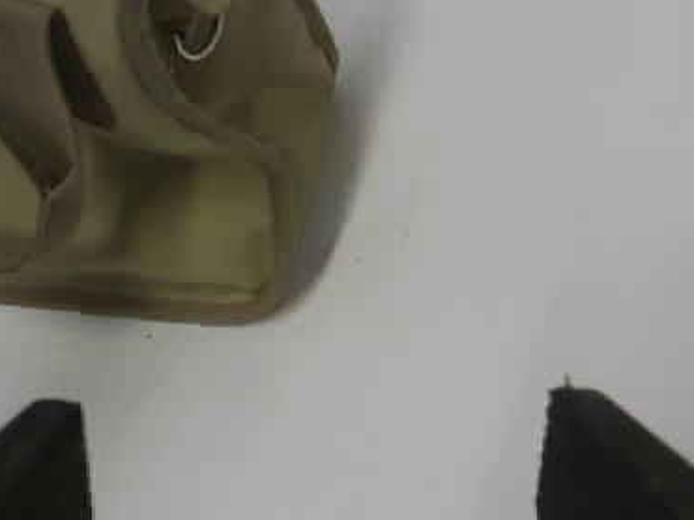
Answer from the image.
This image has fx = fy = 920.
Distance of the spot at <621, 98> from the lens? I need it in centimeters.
44.2 centimeters
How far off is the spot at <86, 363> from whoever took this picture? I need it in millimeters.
439 millimeters
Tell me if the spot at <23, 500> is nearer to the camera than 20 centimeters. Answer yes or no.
yes
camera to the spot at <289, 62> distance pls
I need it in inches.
16.0 inches
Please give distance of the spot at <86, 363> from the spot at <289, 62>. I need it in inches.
6.8 inches
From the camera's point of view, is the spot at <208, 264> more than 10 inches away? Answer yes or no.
yes
